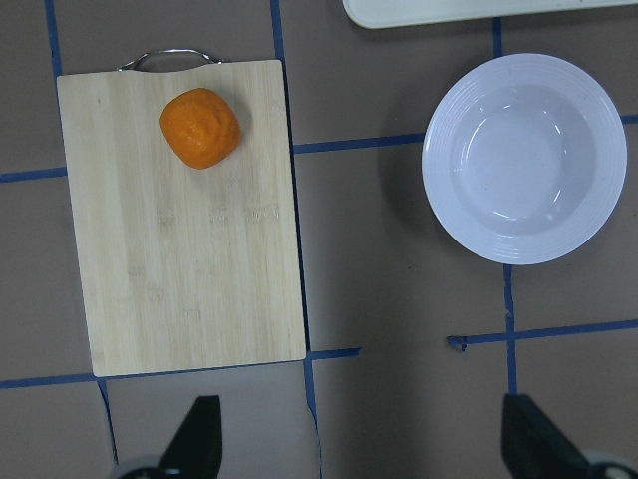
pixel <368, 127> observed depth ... 51.5 centimeters
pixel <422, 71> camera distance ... 51.1 centimeters
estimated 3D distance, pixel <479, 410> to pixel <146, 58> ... 55.2 centimeters
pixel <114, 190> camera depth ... 50.2 centimeters
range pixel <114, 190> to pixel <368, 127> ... 28.7 centimeters
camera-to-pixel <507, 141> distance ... 51.5 centimeters
